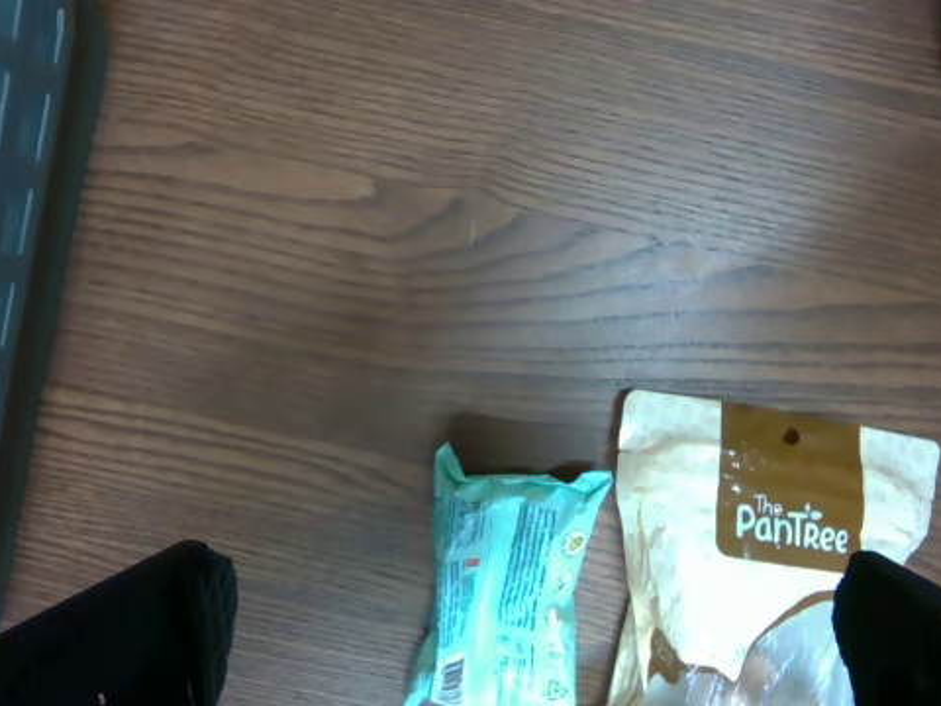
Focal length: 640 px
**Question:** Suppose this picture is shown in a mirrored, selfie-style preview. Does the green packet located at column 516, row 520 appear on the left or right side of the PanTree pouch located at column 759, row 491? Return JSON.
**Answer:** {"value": "right"}

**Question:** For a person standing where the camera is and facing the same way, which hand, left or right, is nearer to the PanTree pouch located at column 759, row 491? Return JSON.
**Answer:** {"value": "right"}

